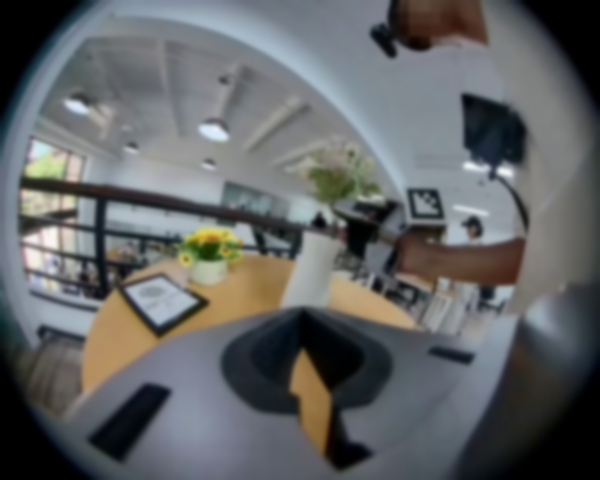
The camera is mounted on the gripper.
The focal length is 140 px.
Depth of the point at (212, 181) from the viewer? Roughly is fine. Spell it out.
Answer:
Fifteen feet
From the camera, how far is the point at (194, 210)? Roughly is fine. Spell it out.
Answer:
Two feet
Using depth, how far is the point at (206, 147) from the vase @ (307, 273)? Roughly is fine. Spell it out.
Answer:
Twenty feet
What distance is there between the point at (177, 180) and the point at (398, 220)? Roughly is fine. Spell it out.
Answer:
Twenty feet
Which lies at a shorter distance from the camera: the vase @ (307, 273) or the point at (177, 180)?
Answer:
The vase @ (307, 273)
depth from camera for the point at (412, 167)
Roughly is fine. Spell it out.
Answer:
Nine feet
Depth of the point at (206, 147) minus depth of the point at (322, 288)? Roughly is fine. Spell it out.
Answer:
Twelve feet
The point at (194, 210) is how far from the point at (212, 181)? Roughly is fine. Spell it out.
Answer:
Eighteen feet
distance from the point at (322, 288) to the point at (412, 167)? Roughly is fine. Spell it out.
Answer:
Fourteen feet
